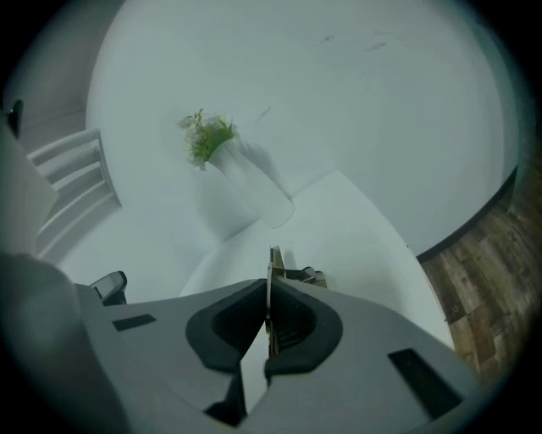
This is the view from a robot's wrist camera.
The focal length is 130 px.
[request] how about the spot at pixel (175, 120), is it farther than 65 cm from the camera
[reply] no
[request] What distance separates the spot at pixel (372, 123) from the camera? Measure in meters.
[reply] Depth: 0.233 m.
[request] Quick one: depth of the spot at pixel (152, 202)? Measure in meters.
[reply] Roughly 0.585 m.
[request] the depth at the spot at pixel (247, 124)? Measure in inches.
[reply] About 12.1 in.
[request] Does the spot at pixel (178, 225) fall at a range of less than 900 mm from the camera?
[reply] yes
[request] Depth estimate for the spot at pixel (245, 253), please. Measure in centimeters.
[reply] Depth: 38.1 cm.
